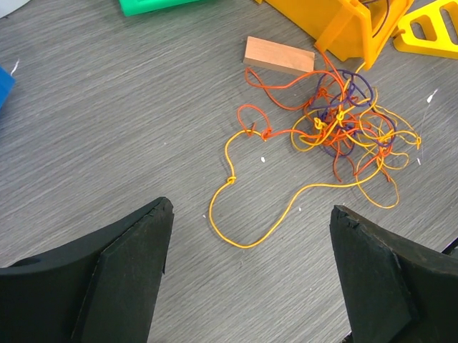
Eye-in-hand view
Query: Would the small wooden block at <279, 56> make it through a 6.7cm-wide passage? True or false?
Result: true
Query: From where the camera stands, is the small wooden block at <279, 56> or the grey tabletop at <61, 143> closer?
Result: the grey tabletop
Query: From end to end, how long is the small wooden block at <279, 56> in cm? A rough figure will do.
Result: approximately 8cm
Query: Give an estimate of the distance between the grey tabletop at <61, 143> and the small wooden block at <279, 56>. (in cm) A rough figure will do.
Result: approximately 23cm
